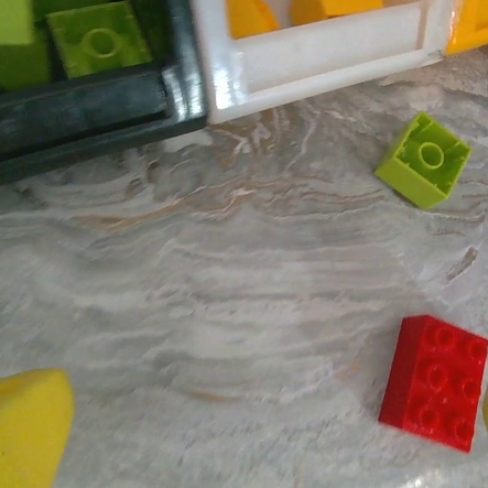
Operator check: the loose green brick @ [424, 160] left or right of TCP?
right
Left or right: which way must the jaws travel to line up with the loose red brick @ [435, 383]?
right
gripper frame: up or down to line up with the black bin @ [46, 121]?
up
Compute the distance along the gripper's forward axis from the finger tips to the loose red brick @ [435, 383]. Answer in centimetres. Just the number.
6.3
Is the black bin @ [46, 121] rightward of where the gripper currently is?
No.
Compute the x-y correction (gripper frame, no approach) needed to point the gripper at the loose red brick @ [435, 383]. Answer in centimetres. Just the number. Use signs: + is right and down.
6.5, 6.0
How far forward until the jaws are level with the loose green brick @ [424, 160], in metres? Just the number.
0.132
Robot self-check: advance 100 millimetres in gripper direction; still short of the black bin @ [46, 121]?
No.
